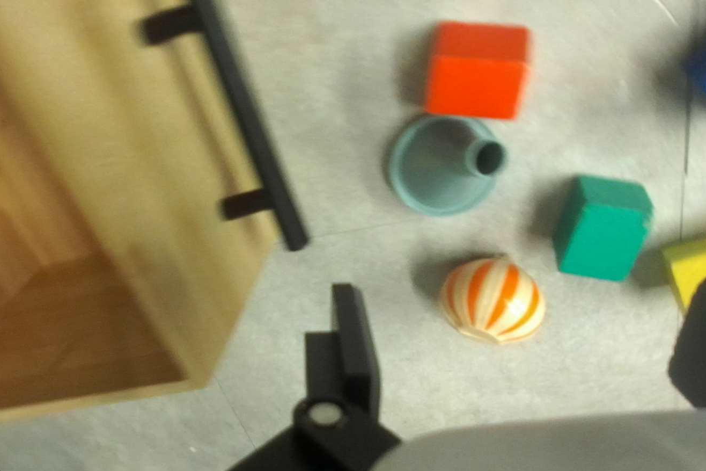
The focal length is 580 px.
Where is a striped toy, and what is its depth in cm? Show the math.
Pixel: (494, 302)
Endpoints: (454, 269), (530, 335)
Span in pixels = √((530 - 454)² + (335 - 269)²) = 101 px
True span ≈ 5.1 cm
Distance from the camera = focal length × true span / span in pixels = 580 × 5.1 / 101 = 29.3 cm
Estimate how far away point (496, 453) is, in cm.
7.9
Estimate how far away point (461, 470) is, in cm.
7.7
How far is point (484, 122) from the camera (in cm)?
28.3
